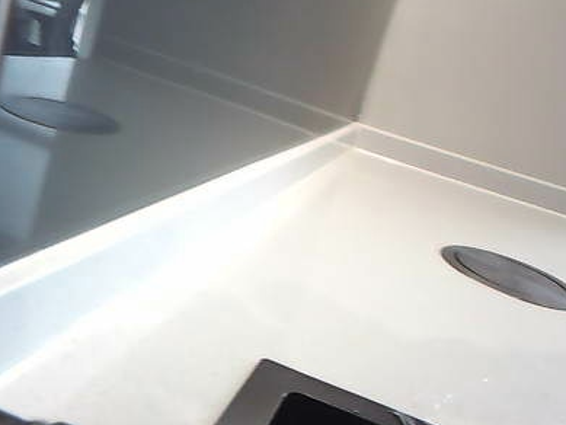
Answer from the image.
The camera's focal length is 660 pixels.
What distance is point (361, 386) from the camera at?
Options: 10.2 cm | 43.1 cm | 88.6 cm | 20.9 cm
=> 43.1 cm
What's the range from the camera to point (197, 6)?
Options: 23.5 cm | 48.4 cm | 11.4 cm | 5.5 cm
=> 48.4 cm
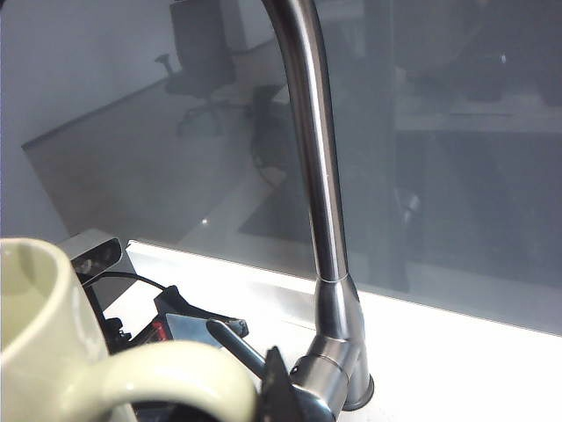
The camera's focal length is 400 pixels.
What distance is point (104, 211) from the camera at?
Options: 157.4 cm | 92.2 cm | 54.1 cm
=> 54.1 cm
What's the range from the camera to point (354, 306)?
Options: 3.2 cm | 14.8 cm | 6.9 cm | 31.7 cm
=> 31.7 cm
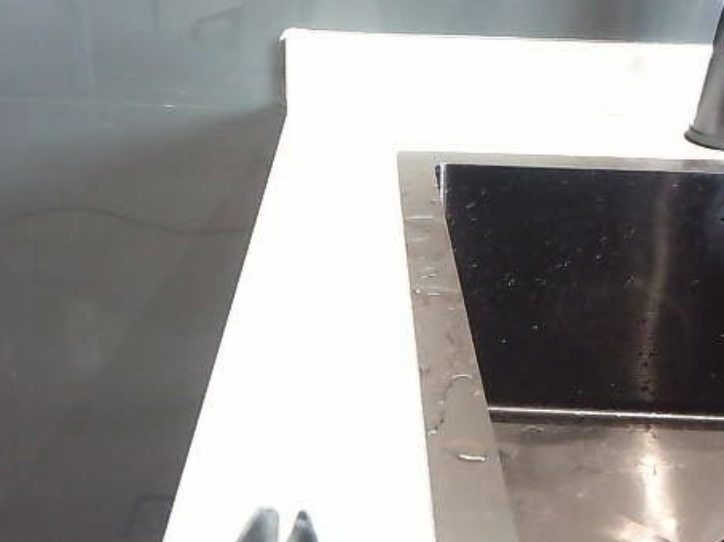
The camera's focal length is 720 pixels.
What distance is point (616, 415) from the camera at?
Options: 25.7 cm | 56.2 cm
=> 56.2 cm
What's the range from the camera to point (609, 522)?
Options: 23.7 cm | 48.7 cm
=> 48.7 cm
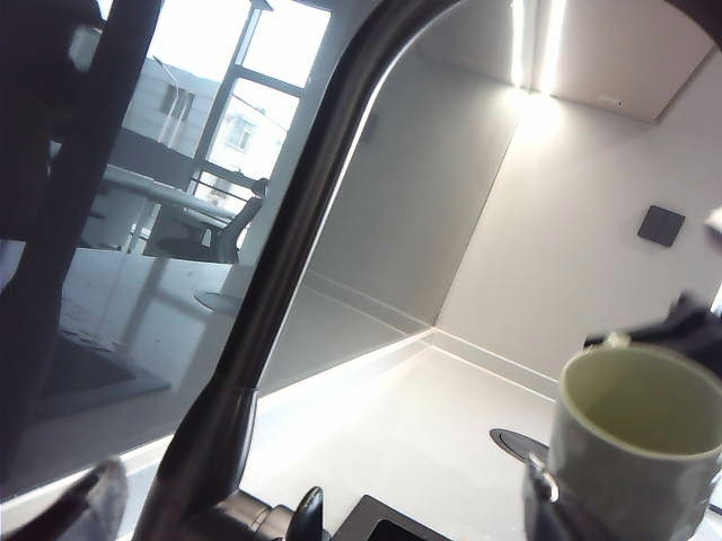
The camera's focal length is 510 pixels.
What distance is point (113, 276) from the camera at?
Options: 10.1 cm | 16.8 cm | 6.0 cm | 27.9 cm
=> 27.9 cm
What's the range from the camera to point (482, 170)?
Options: 211.6 cm | 370.1 cm | 120.9 cm | 647.4 cm
=> 120.9 cm
